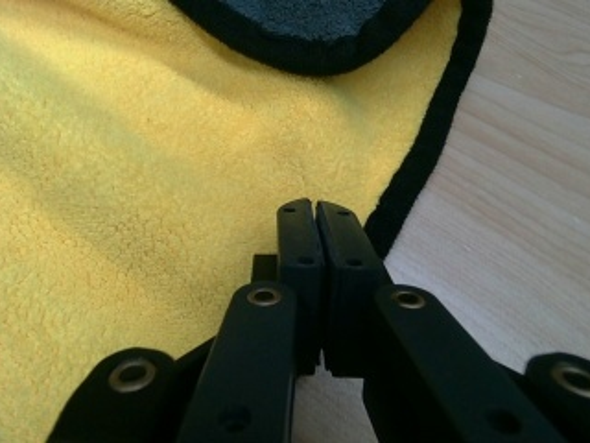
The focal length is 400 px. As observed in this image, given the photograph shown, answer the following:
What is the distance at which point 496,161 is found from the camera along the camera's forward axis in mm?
140

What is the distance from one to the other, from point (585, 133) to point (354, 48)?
9.2 cm

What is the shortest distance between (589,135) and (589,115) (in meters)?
0.010

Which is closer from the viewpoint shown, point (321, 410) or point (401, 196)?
point (321, 410)

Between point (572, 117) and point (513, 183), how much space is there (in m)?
0.046

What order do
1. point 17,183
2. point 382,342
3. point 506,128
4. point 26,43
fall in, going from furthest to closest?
point 506,128
point 26,43
point 17,183
point 382,342

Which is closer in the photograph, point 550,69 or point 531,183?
point 531,183

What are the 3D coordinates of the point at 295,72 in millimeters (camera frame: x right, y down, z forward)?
(0, -49, 132)

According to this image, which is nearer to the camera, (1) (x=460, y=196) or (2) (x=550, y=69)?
(1) (x=460, y=196)

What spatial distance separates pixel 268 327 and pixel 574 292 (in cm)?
10.7

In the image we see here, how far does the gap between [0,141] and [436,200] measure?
125 mm

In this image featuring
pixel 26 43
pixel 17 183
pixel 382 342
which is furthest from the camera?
pixel 26 43

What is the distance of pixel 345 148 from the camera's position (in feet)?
0.388

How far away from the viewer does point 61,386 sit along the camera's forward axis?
0.266 ft

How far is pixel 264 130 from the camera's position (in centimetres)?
11.8

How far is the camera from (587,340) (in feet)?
0.384

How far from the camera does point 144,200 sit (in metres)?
0.099

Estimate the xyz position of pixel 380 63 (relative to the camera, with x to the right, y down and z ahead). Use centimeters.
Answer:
(3.2, -5.8, 14.9)

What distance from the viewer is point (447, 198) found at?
13.0 cm

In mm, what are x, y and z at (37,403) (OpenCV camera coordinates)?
(-53, 37, 79)

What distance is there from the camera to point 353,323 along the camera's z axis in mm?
76

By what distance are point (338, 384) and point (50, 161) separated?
9.3 cm

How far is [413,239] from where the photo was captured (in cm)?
12.2
